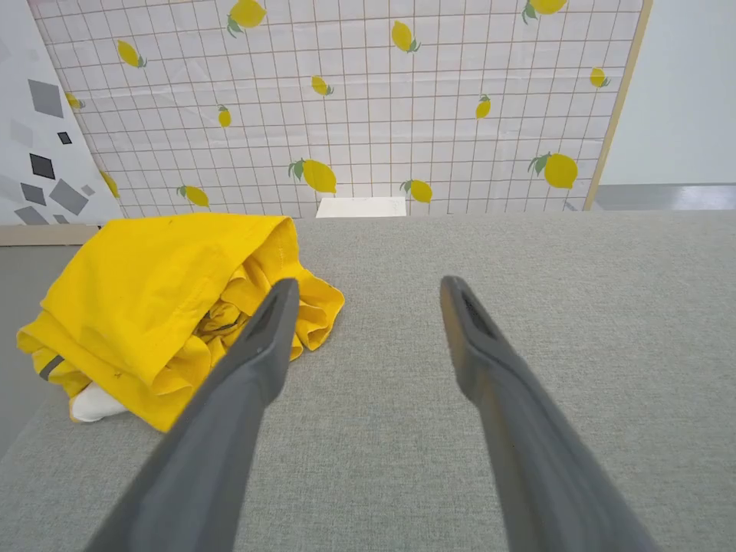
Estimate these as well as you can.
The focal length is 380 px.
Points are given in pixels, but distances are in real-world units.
Measure how far pixel (102,162) and pixel (547,448) are from each other. Tell me briefly.
About 1187 millimetres apart.

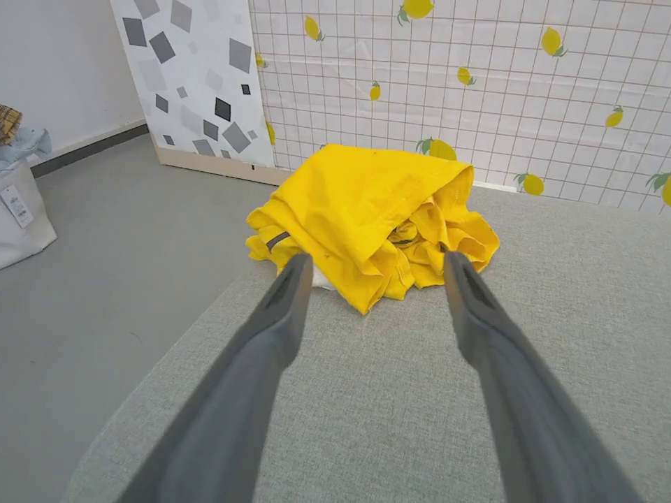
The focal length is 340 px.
Measure how far pixel (560,106) and pixel (326,241) are from each other. Tell me briefly.
About 803 millimetres apart.

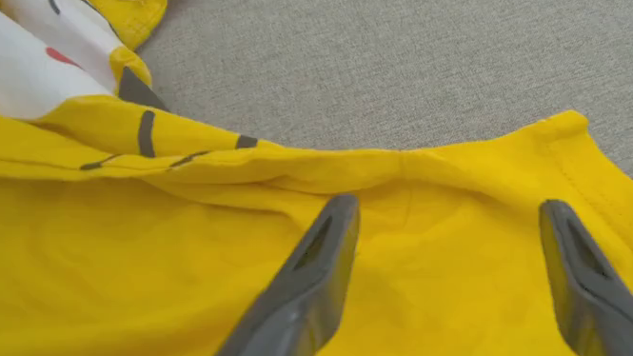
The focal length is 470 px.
Measure how far pixel (550,97) and pixel (502,240) are from each other. Tell me briefly.
About 72 millimetres apart.

